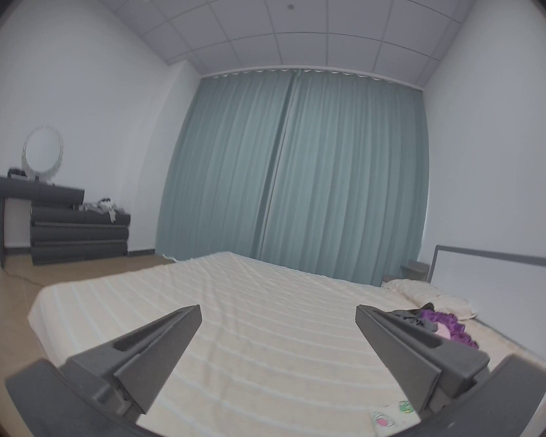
Seen from the camera, which is farther off, the spot at pixel (165, 115) or the spot at pixel (393, 238)?
A) the spot at pixel (393, 238)
B) the spot at pixel (165, 115)
B)
Calculate the distance from the spot at pixel (384, 210) to the spot at pixel (165, 115).
A) 2.96 m
B) 1.91 m
C) 1.24 m
A)
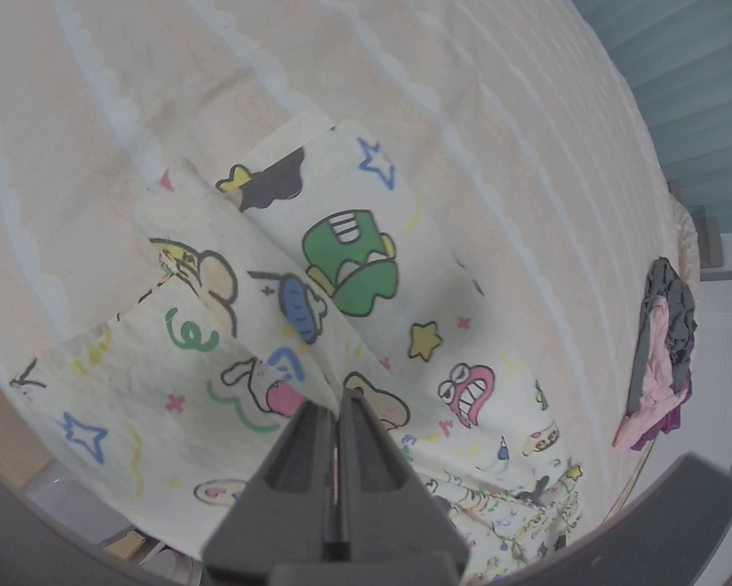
Seen from the camera, which is farther off, the spot at pixel (383, 133) or the spot at pixel (458, 150)?
A) the spot at pixel (383, 133)
B) the spot at pixel (458, 150)
B)
Calculate the distance from the spot at pixel (458, 150) to the spot at pixel (304, 33).
A) 0.07 m
B) 0.12 m
B)
